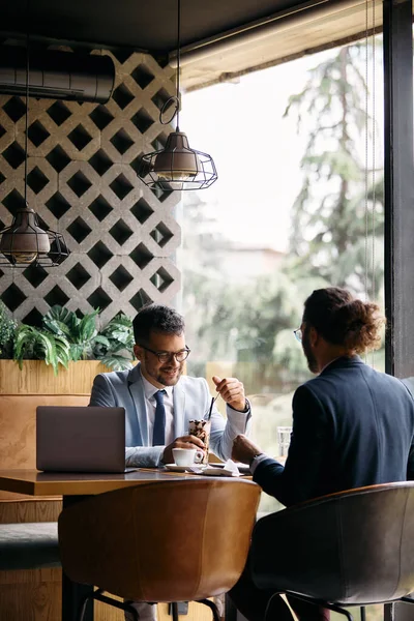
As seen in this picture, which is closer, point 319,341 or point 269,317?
point 319,341

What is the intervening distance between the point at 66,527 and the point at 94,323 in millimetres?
2433

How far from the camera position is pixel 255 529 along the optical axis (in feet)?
7.91

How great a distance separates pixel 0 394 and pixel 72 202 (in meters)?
1.12

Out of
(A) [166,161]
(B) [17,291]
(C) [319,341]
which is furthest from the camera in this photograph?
(B) [17,291]

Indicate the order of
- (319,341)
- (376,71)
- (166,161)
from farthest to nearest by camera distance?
(376,71)
(166,161)
(319,341)

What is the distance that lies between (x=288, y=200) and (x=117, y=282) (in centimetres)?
113

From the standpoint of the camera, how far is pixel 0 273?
4.77 meters

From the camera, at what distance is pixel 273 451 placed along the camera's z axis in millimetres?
4543

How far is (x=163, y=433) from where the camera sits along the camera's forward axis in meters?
3.28

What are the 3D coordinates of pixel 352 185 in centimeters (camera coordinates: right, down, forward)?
(65, -55, 428)

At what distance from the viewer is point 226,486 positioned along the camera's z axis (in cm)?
229

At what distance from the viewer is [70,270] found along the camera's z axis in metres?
5.08

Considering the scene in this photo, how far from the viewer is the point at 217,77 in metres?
5.08

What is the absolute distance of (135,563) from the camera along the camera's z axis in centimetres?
227

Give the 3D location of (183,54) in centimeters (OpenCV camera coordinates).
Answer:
(-13, -139, 523)

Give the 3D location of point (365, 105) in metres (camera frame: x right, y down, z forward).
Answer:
(0.69, -0.89, 4.17)

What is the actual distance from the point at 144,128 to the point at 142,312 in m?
2.19

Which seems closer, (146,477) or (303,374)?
(146,477)

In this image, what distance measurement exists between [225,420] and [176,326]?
1.44 ft

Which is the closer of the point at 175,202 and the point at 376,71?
the point at 376,71

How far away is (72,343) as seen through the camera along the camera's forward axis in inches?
185

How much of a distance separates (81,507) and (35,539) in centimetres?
150
